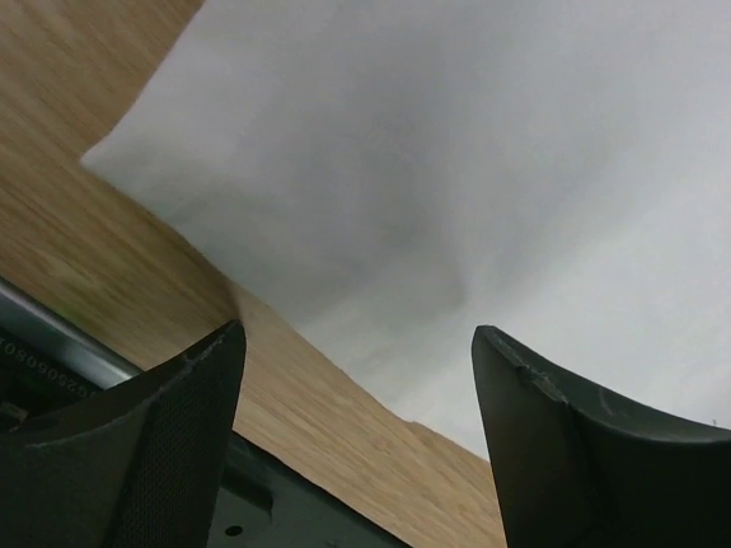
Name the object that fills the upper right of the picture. A white cloth
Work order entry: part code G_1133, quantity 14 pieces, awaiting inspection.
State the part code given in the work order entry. The part code is G_1133.
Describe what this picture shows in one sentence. A white cloth lies on a wooden surface between two dark gripper fingers, with a black rail-like object at the lower left.
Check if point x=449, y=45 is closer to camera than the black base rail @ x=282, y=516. Yes
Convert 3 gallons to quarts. Three gallons equal 12 quarts.
